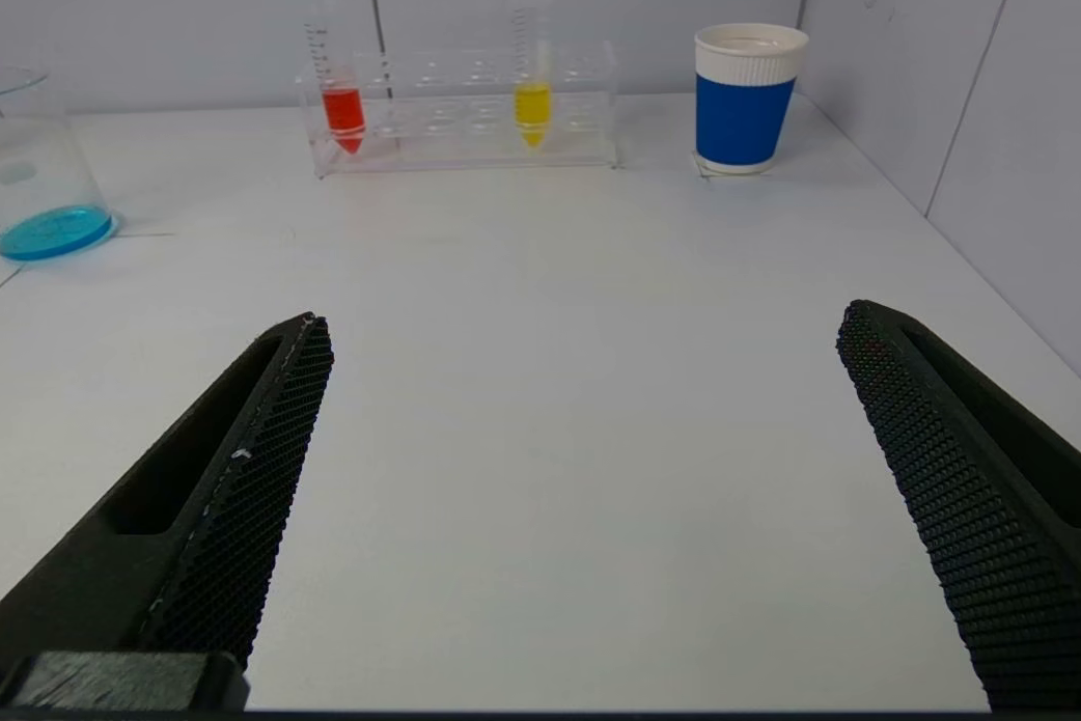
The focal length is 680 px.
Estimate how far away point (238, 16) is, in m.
0.629
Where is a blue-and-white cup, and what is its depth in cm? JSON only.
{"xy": [747, 53], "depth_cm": 44.6}
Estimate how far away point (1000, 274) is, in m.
0.375
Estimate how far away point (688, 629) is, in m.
0.228
